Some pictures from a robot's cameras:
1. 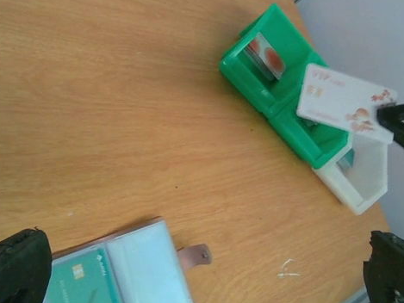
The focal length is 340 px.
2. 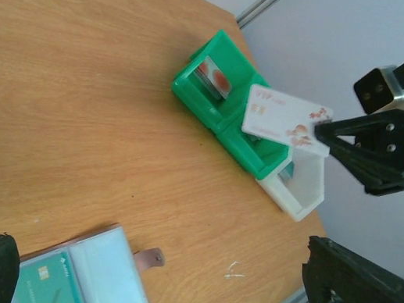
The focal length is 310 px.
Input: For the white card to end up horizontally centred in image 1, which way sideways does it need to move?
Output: Left
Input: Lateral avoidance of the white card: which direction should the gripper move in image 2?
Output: Left
